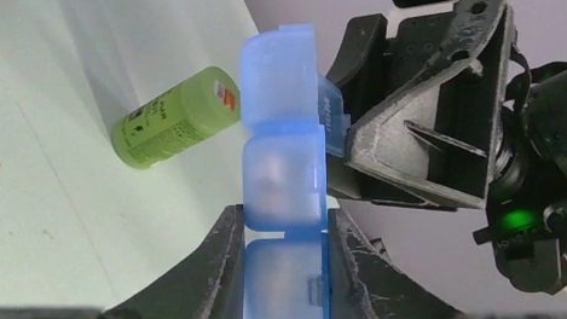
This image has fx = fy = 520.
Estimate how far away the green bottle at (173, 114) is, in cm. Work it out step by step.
True span ≈ 4.7 cm
Opposite edges: (162, 94), (191, 145)
Span in the image = √((191 − 162)² + (145 − 94)²) = 59 px
Distance from the camera = focal length × true span ÷ span in the image = 520 × 4.7 ÷ 59 = 41.4 cm
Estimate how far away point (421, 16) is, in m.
0.277
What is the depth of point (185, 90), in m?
0.403
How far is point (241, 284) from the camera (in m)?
0.115
